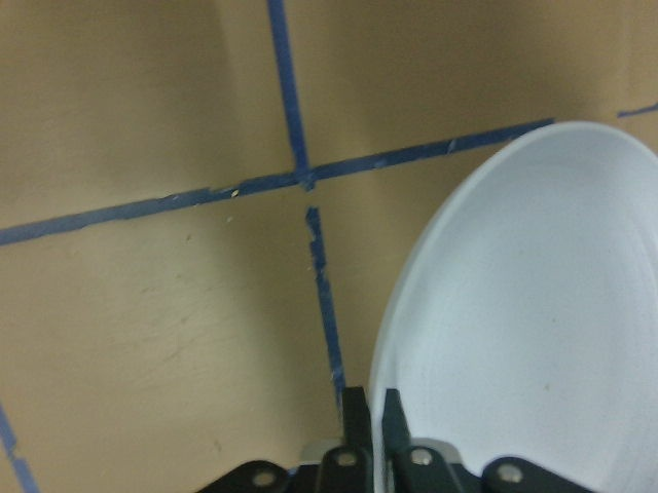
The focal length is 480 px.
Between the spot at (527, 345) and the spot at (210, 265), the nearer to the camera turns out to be the spot at (527, 345).
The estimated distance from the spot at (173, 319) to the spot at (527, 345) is nine inches.
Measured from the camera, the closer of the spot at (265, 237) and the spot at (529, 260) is the spot at (529, 260).
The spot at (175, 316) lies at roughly thirteen inches from the camera.
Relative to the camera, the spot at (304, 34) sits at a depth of twelve inches.
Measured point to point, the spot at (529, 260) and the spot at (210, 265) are eight inches apart.
